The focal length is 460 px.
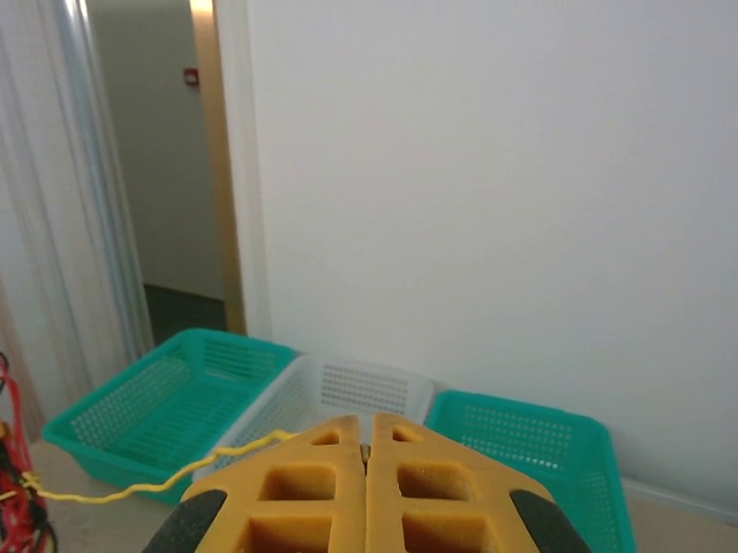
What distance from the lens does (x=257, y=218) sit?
0.911 meters

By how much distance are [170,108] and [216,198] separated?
191.4 cm

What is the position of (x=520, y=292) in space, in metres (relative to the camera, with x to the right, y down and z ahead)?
(0.253, 0.030, 0.743)

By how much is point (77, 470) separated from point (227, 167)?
585 millimetres

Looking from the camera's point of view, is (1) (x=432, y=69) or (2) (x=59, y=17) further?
(2) (x=59, y=17)

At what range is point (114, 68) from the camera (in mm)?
2561

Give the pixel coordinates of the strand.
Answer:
[127, 489]

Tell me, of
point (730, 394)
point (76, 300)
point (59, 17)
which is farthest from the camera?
point (76, 300)

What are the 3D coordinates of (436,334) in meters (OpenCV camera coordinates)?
(0.128, 0.111, 0.831)

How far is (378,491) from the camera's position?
64 mm

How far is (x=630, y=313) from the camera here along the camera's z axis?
68.9 cm

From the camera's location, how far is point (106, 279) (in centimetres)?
95.2

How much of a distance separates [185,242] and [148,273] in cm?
47.6

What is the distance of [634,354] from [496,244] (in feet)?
0.898

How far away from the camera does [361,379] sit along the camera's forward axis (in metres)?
0.843

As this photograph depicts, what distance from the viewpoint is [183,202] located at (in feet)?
8.855

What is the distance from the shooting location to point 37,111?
30.45 inches

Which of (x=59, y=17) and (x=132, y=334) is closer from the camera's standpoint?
(x=59, y=17)
